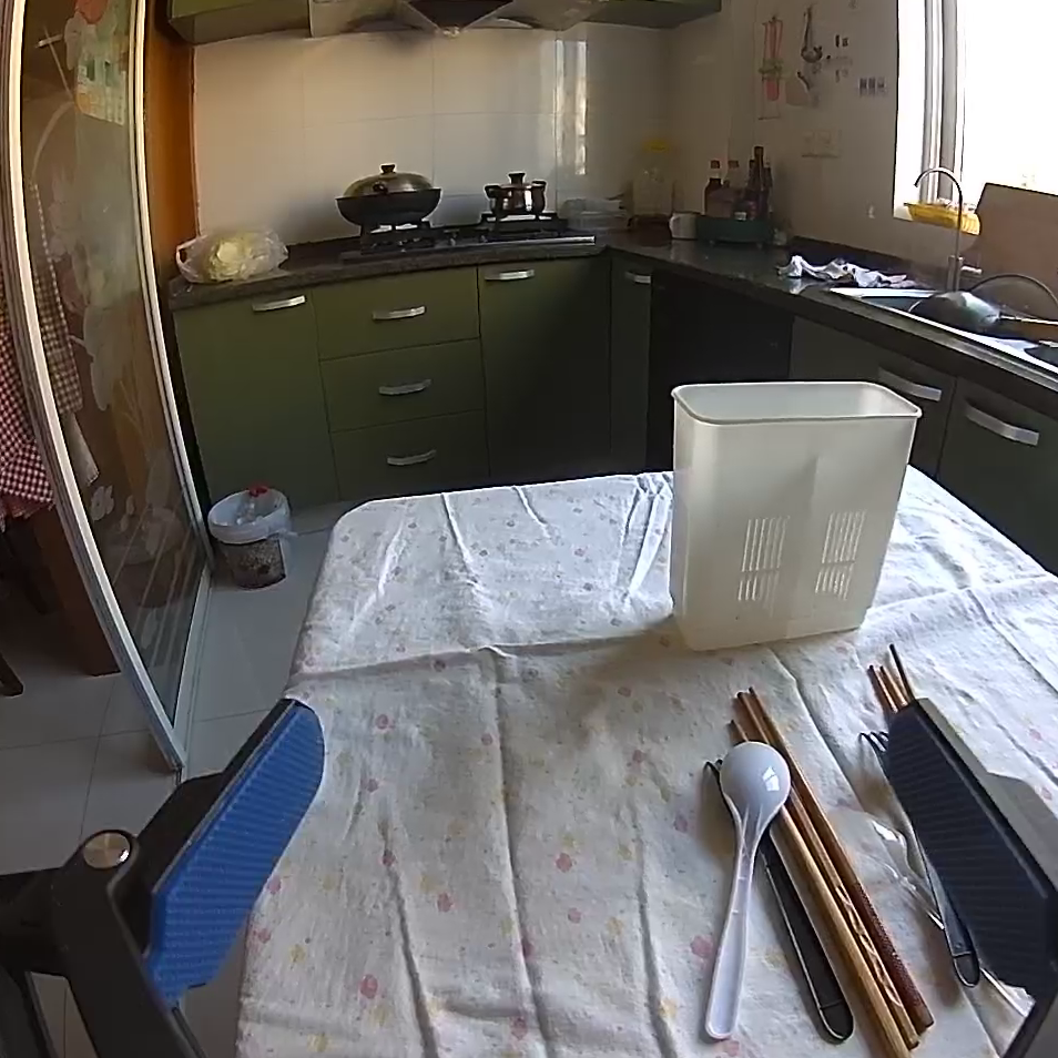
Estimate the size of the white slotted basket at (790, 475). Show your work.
Actual size ≈ 16.2 cm
Edge pixels: (795, 383), (795, 636)
Size in the image = 636 − 383 = 253 px
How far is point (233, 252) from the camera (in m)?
1.571
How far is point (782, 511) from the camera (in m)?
0.383
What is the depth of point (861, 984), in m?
0.221
